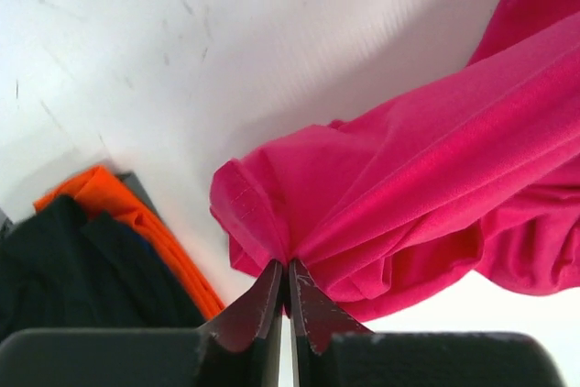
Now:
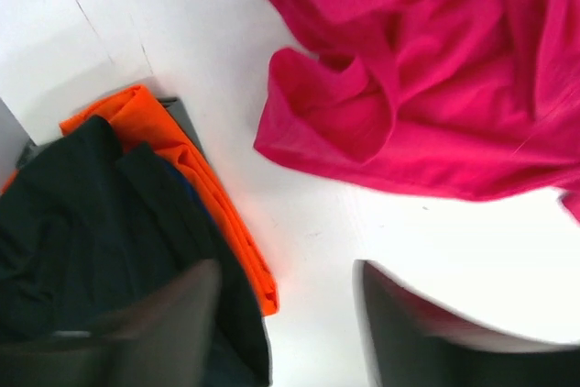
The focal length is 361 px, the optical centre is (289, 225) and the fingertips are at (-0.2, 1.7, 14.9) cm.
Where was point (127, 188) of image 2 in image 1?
[91, 250]
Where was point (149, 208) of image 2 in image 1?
[110, 264]
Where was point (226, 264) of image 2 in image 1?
[182, 305]
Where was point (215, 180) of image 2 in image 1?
[169, 235]
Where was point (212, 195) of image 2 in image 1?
[167, 249]
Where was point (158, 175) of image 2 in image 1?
[117, 237]
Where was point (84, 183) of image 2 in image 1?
[55, 250]
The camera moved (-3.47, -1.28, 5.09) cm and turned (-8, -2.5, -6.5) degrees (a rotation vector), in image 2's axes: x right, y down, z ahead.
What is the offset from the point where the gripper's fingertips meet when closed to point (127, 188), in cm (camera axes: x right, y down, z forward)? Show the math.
Match in image 1: (91, 250)
Lens distortion: small, but the shift is too small to rely on once the turn is undone
Depth: about 21.6 cm
Right of the camera = (x - centre x) * depth / focal length = (127 - 289) * 21.6 / 361 = -9.7 cm
Down from the camera = (y - centre y) * depth / focal length = (188 - 225) * 21.6 / 361 = -2.2 cm
Offset = (right, down, depth) - fingertips = (-9.7, -2.2, 21.6) - (-0.2, 1.7, 14.9) = (-9.5, -3.9, 6.7) cm
Is that point where the fingertips would close? no
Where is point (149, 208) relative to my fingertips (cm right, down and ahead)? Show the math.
Match in image 1: (110, 264)
Lens distortion: small
Corrected for the turn = (110, 264) rotated by (8, 2.5, 6.5) degrees = (129, 194)
Shift in x = 129 - 149 = -20 px
Pixels from centre = 129 - 289 = -160 px
Depth = (focal length * move right - pixels from centre * move ahead) / shift = (361 * (-3.47) - (-160) * 5.09) / (-20) = (-1252.67 - (-814.4)) / (-20) = -438.27 / (-20) = 21.9 cm
Right of the camera = (x - centre x) * depth / focal length = (149 - 289) * 21.9 / 361 = -8.5 cm
Down from the camera = (y - centre y) * depth / focal length = (208 - 225) * 21.9 / 361 = -1.0 cm
Offset = (right, down, depth) - fingertips = (-8.5, -1.0, 21.9) - (-0.2, 1.7, 14.9) = (-8.3, -2.7, 7.0) cm
Is that point where the fingertips would close? no
